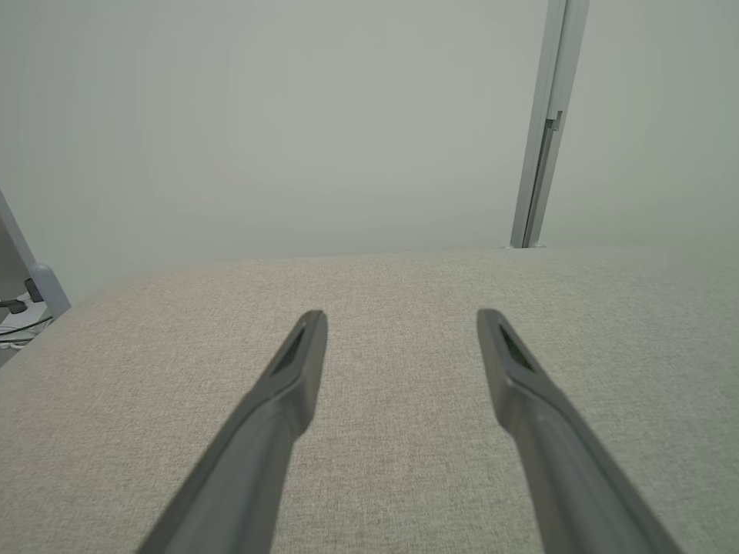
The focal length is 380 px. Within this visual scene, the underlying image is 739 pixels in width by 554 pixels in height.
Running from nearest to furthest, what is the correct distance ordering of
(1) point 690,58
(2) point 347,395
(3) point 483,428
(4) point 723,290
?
1. (3) point 483,428
2. (2) point 347,395
3. (4) point 723,290
4. (1) point 690,58

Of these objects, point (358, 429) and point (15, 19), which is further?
point (15, 19)

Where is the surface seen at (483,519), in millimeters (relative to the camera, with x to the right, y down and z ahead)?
(60, 129, 186)

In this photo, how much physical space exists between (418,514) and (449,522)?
17 mm

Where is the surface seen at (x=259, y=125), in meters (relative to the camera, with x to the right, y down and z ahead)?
(-0.197, -0.274, 0.716)

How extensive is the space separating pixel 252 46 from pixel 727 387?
0.782 m

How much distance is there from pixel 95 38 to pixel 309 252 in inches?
19.59

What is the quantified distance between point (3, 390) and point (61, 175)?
61.7cm

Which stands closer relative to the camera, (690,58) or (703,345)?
(703,345)

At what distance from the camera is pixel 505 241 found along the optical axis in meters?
0.794

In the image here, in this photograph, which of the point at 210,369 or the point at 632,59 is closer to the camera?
the point at 210,369

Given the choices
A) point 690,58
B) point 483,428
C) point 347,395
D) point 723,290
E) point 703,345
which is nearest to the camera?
point 483,428

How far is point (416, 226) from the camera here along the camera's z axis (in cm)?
79.4

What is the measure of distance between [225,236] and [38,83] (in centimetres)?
39.2

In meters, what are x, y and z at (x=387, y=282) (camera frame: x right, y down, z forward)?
(0.020, 0.006, 0.403)

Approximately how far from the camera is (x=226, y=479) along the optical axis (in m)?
0.062

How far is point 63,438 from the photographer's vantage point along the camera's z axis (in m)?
0.254

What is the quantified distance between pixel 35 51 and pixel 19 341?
619 mm

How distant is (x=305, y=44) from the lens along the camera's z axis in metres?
0.657

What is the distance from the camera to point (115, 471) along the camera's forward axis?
0.229 metres

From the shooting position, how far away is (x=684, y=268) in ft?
1.358

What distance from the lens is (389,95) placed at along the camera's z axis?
0.689 meters

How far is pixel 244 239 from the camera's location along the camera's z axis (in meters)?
0.818
